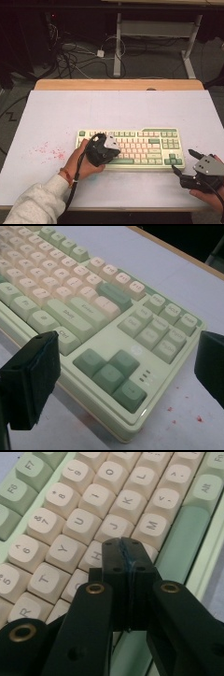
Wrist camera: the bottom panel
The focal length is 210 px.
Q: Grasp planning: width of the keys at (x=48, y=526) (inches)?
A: It measures about 0.7 in.
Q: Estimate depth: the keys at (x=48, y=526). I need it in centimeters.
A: It's about 11.9 cm away.
